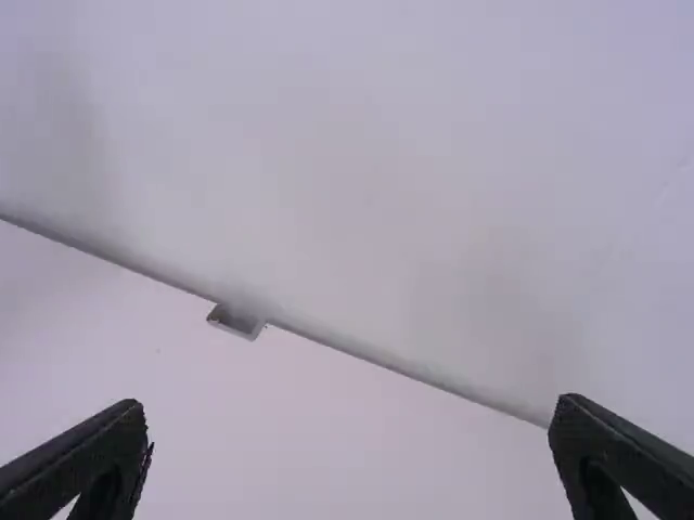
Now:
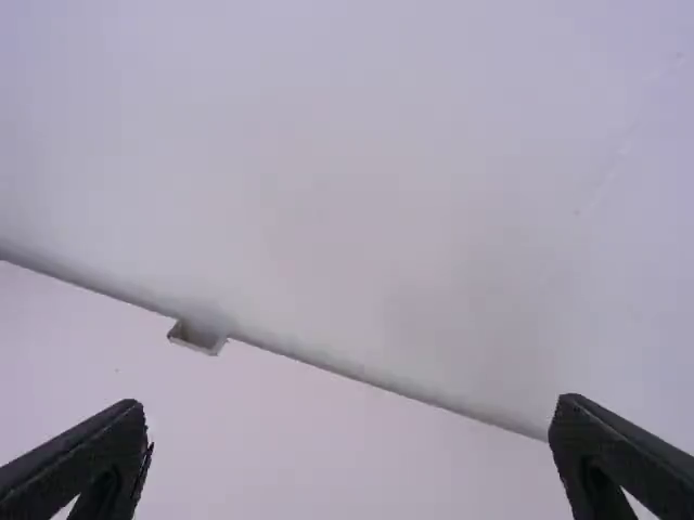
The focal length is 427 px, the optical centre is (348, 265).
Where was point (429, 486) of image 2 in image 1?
[456, 472]
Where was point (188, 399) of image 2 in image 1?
[228, 378]
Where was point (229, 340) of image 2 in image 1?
[267, 325]
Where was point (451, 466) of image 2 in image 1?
[477, 454]
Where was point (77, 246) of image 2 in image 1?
[126, 230]
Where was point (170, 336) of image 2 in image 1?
[210, 319]
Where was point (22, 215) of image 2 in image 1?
[76, 199]
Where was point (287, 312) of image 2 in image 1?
[323, 300]
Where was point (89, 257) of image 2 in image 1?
[136, 241]
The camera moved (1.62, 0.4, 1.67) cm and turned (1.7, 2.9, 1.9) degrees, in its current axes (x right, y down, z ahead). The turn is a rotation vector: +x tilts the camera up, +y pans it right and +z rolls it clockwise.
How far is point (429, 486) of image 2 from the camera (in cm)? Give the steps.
Match in image 1: (456, 472)
Lens distortion: small
Corrected for the turn = (456, 472) rotated by (-1.7, -2.9, -1.9) degrees = (442, 482)
Disparity in x = 442 - 429 = 13 px
Pixels from centre = 442 - 348 = 94 px
Depth = (focal length · move right - pixels from centre · move ahead) / disparity = (427 · 1.62 - 94 · 1.67) / 13 = (691.74 - 156.98) / 13 = 534.76 / 13 = 41.1 cm
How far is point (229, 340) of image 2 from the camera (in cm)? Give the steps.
Match in image 1: (267, 325)
Lens distortion: small
Corrected for the turn = (267, 325) rotated by (-1.7, -2.9, -1.9) degrees = (246, 342)
Disparity in x = 246 - 229 = 17 px
Pixels from centre = 246 - 348 = -102 px
Depth = (focal length · move right - pixels from centre · move ahead) / disparity = (427 · 1.62 - (-102) · 1.67) / 17 = (691.74 - (-170.34)) / 17 = 862.08 / 17 = 50.7 cm
